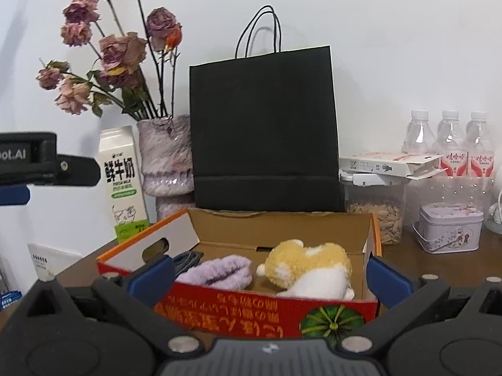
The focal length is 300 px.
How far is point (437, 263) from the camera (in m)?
0.386
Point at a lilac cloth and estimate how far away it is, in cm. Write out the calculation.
Location: (227, 273)
Edge pixels: (184, 272), (251, 272)
Size in the image = 251 - 184 = 67 px
Physical size ≈ 8.1 cm
Distance = focal length × physical size / size in the image = 300 × 8.1 / 67 = 36.3 cm
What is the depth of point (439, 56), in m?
0.457
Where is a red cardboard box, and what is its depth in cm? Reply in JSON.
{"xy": [251, 312], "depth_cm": 25.6}
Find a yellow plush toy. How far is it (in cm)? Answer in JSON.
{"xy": [320, 272], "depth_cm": 29.5}
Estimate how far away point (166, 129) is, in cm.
50.1
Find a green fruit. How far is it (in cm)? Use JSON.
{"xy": [331, 321], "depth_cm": 23.4}
